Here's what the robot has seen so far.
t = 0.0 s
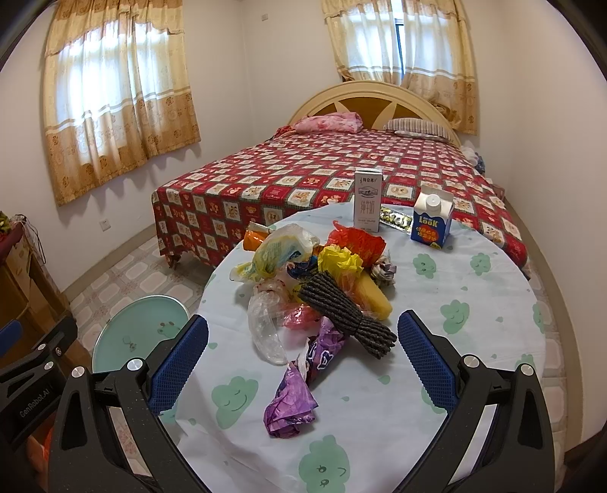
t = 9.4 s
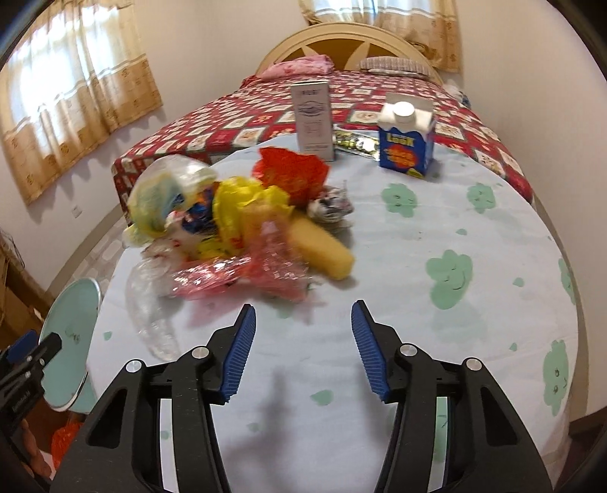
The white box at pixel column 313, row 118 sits 305mm from the camera.
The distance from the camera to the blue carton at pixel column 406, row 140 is 266mm.
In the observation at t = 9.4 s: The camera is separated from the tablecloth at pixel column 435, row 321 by 153mm.
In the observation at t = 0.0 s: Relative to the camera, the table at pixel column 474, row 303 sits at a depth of 280mm.
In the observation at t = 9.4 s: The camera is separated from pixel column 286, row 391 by 137mm.
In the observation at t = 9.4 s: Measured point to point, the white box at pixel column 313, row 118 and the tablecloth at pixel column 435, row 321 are 302mm apart.
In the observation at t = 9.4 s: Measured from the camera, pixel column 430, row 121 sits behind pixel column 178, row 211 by 34mm.
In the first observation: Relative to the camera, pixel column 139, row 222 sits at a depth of 1758mm.
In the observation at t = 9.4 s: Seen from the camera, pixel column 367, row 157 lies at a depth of 343mm.
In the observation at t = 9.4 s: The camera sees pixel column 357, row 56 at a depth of 1600mm.
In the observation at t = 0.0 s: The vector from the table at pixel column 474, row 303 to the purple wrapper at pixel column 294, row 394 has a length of 293mm.
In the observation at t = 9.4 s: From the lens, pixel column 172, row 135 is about 774mm away.
